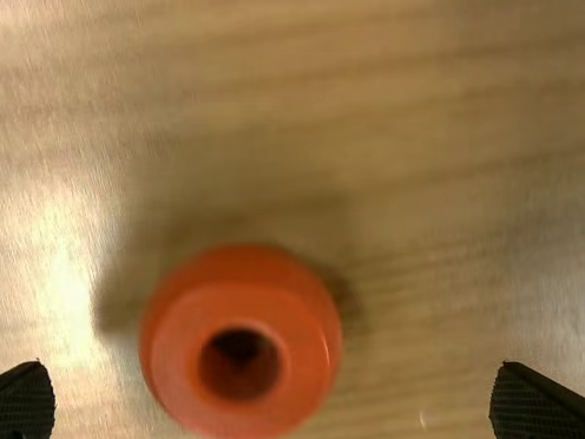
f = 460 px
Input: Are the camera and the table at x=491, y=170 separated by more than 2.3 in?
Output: Yes
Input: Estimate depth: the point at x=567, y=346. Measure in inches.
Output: About 4.7 in
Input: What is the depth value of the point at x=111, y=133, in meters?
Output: About 0.099 m
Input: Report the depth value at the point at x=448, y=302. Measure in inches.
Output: About 4.5 in
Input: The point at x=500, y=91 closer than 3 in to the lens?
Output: No
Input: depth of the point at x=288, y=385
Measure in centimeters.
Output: About 9.3 cm
